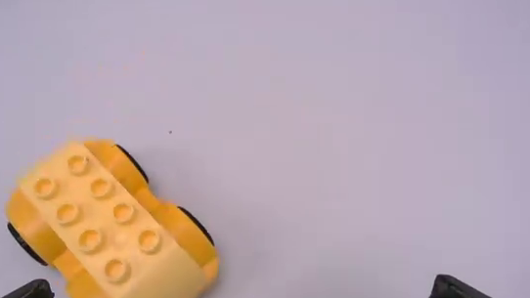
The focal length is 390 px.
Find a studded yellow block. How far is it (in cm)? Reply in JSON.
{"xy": [135, 259], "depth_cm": 14.7}
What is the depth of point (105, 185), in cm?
16.1
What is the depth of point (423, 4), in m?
0.284
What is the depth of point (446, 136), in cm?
22.6
